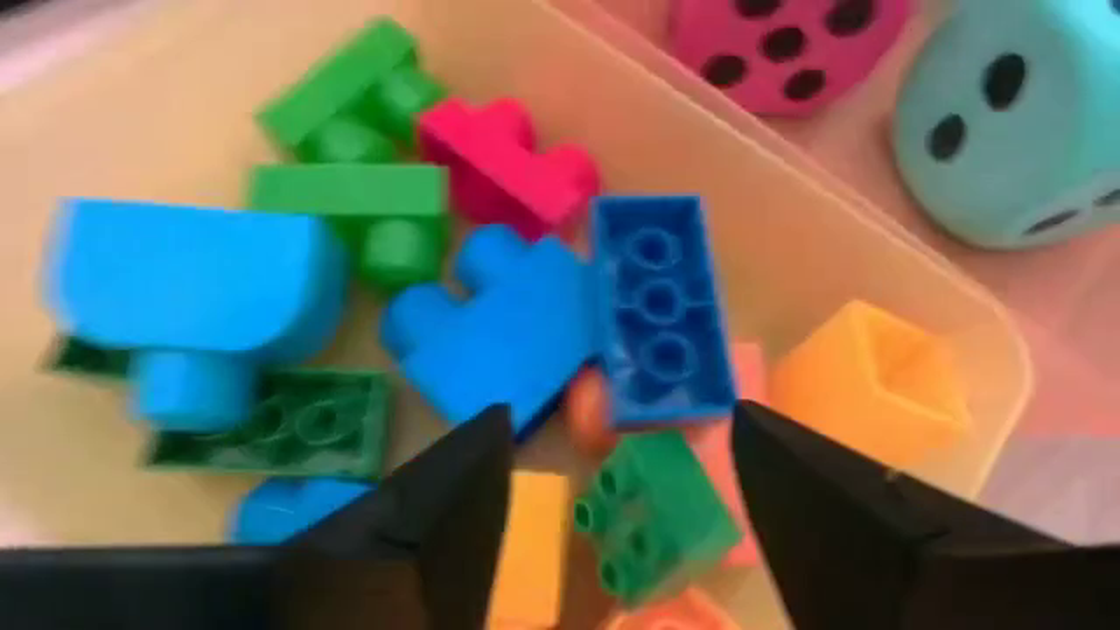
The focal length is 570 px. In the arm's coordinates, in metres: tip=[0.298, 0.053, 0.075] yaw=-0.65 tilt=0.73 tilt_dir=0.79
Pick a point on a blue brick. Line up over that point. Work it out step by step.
Blue brick: at (658, 317)
Spot straight below the gripper: (567, 472)
Error right in the picture ≈ 0.021 m
Error up in the picture ≈ 0.037 m
Picture right, in the arm's axes = (cos(yaw), sin(yaw)) = (cos(-0.65), sin(-0.65)) = (0.796, -0.605)
Picture up, in the arm's axes = (-sin(yaw), cos(yaw)) = (0.605, 0.796)
Move = error right · picture right + error up · picture up = 0.021 · (0.796, -0.605) + 0.037 · (0.605, 0.796) = (0.039, 0.017) m
Target = tip + move = (0.298, 0.053) + (0.039, 0.017) = (0.337, 0.070) m
Length of the move = √(0.039² + 0.017²) = 0.043 m
Lined up already (within 0.02 m)? 0.043 ≥ 0.02, so no
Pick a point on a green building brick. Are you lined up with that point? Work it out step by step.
Green building brick: at (655, 522)
Spot straight below the gripper: (567, 472)
Error right in the picture ≈ 0.016 m
Error up in the picture ≈ -0.018 m
Picture right, in the arm's axes = (cos(yaw), sin(yaw)) = (cos(-0.65), sin(-0.65)) = (0.796, -0.605)
Picture up, in the arm's axes = (-sin(yaw), cos(yaw)) = (0.605, 0.796)
Move = error right · picture right + error up · picture up = 0.016 · (0.796, -0.605) + (-0.018) · (0.605, 0.796) = (0.002, -0.024) m
Target = tip + move = (0.298, 0.053) + (0.002, -0.024) = (0.300, 0.029) m
Length of the move = √(0.002² + (-0.024)²) = 0.024 m
Lined up (within 0.02 m)? 0.024 ≥ 0.02, so no
